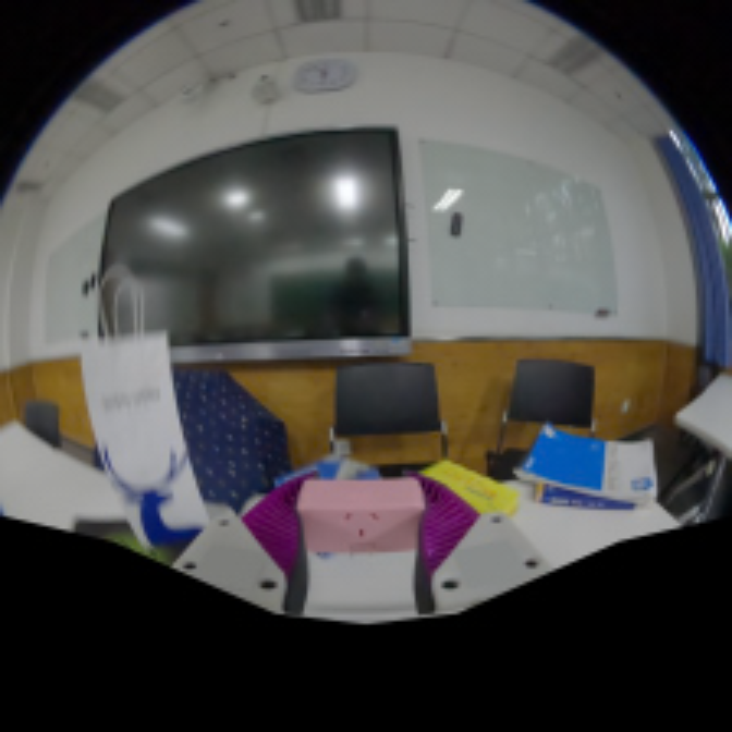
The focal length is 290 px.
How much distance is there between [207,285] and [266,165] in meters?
0.671

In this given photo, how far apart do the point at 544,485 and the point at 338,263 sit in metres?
1.131

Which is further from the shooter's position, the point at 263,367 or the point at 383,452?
the point at 383,452

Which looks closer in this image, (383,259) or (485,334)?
(383,259)

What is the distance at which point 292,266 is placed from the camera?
1.196 meters

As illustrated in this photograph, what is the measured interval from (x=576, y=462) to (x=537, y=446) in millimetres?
98

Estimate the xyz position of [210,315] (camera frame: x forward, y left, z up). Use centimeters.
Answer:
(122.6, 75.4, 24.0)

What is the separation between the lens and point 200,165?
1.055 metres

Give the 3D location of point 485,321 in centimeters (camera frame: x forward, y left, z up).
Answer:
(140.5, -62.5, 22.6)

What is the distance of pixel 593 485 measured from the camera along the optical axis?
0.329 m

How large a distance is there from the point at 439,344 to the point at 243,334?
0.959 meters

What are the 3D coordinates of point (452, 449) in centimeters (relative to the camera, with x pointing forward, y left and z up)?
(153.0, -49.1, -48.1)

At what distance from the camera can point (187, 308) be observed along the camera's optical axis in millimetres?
1209

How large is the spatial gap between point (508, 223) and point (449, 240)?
0.385 m

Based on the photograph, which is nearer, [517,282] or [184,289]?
[184,289]

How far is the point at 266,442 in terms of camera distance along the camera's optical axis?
1061 millimetres

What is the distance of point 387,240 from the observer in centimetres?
119.0

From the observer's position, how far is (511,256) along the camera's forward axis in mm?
1325

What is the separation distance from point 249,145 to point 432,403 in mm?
1589

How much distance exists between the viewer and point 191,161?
1047mm

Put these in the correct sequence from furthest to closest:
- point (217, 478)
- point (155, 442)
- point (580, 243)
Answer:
point (580, 243) → point (217, 478) → point (155, 442)

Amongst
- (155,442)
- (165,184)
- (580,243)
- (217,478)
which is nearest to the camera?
(155,442)

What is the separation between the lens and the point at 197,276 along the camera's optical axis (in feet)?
3.856
